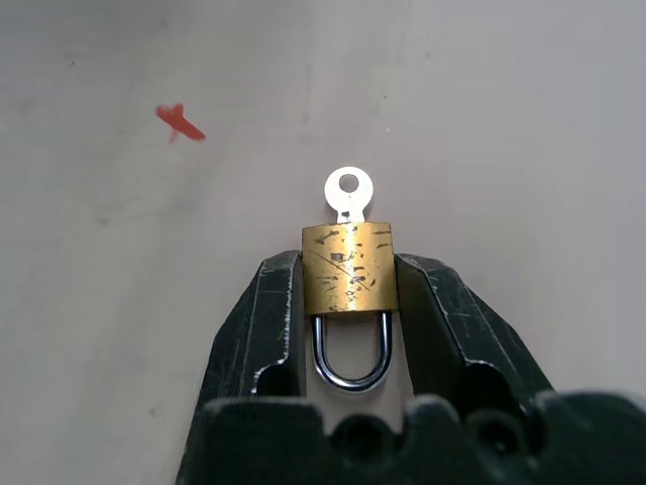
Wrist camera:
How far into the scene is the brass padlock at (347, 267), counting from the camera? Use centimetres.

9.5

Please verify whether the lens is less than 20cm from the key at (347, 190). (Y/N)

Y

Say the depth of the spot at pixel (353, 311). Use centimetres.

9.3

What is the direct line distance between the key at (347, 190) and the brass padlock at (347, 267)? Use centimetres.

2.3

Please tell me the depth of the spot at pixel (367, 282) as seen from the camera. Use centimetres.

9.4

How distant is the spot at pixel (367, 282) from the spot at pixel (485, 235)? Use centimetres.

3.6

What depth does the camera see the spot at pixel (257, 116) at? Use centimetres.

10.9

